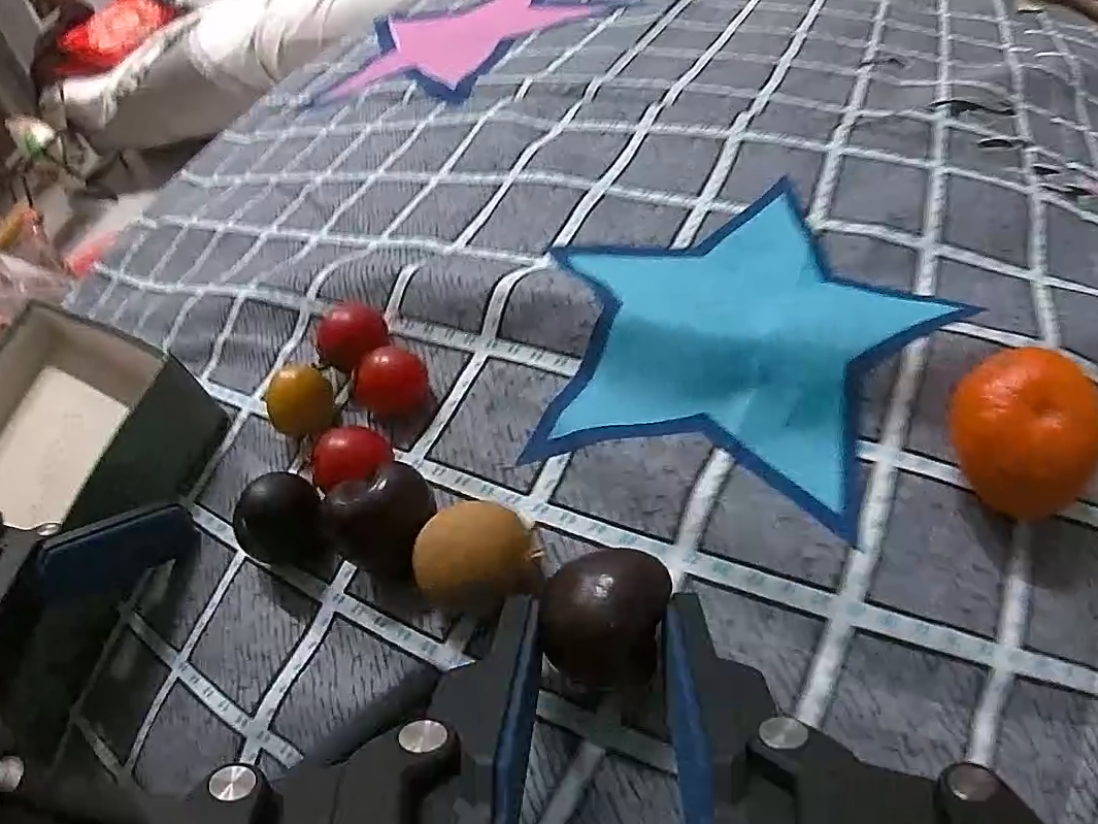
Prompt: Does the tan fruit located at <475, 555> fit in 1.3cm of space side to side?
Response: No

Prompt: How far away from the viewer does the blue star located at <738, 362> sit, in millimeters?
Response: 161

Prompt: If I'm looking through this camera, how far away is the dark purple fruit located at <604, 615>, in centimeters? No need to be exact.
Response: 12

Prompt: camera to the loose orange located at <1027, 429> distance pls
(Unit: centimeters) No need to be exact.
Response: 11

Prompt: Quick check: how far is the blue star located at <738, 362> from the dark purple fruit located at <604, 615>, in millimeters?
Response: 79

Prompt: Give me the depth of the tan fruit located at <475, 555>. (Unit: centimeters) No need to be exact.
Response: 13

